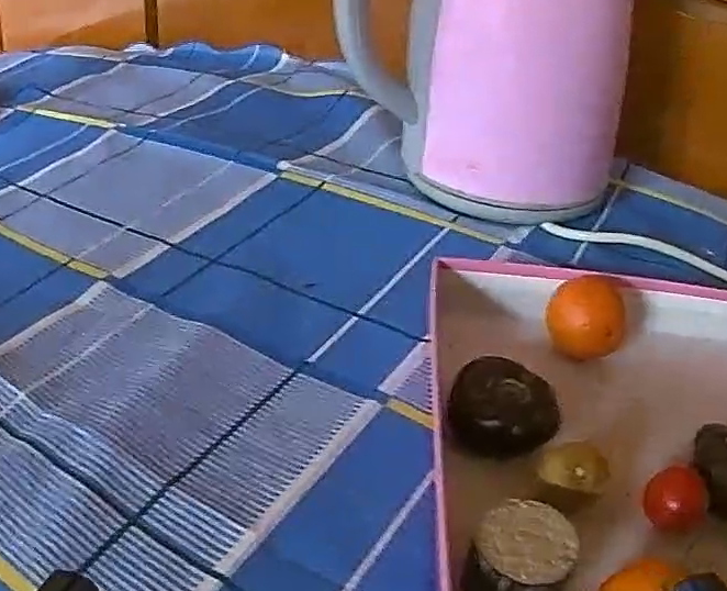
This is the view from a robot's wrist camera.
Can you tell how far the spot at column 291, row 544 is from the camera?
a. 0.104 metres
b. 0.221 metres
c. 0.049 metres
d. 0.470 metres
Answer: b. 0.221 metres
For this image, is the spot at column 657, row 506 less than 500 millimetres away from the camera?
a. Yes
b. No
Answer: a. Yes
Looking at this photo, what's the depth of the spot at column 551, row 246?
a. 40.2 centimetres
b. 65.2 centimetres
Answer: a. 40.2 centimetres
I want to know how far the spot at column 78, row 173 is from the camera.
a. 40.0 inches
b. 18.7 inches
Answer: b. 18.7 inches
